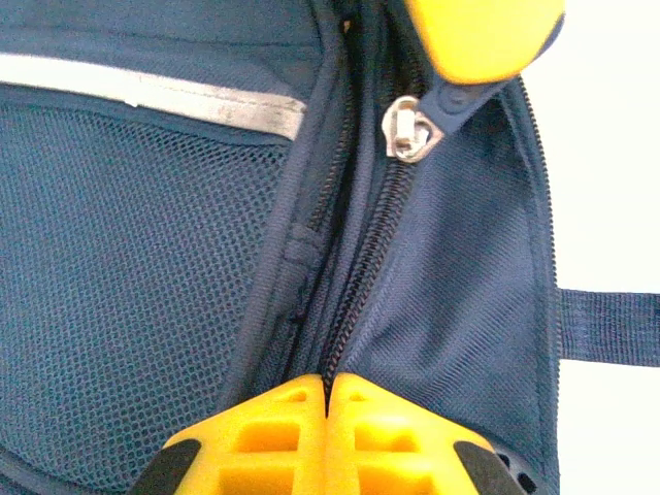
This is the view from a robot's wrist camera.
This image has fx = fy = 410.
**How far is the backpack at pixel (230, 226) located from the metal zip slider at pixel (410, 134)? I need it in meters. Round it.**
~0.06 m

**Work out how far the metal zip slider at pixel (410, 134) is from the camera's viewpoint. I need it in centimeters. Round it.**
~10 cm

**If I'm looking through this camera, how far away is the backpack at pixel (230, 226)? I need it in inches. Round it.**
~5 in

